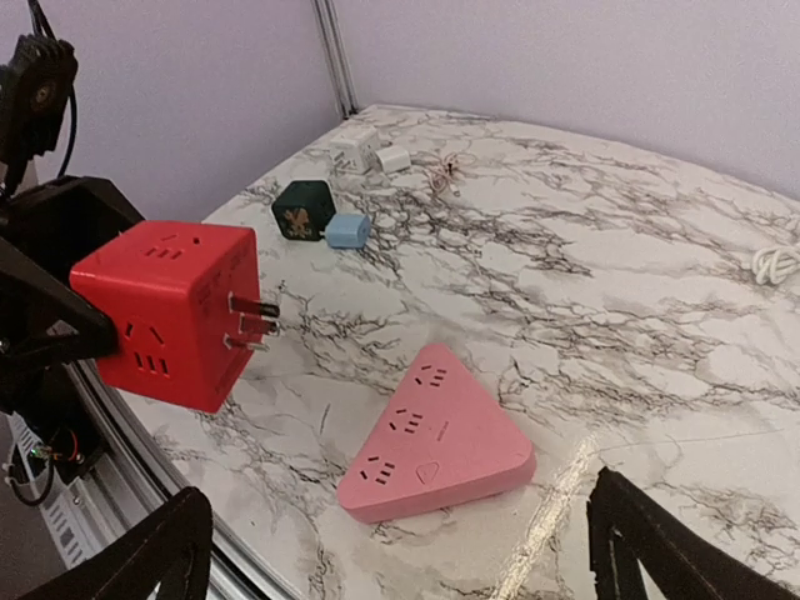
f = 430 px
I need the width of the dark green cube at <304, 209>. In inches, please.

3.1 inches

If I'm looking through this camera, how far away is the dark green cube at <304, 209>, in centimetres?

49.4 centimetres

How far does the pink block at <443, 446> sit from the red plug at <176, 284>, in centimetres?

20.6 centimetres

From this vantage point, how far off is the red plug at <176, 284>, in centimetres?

13.1 centimetres

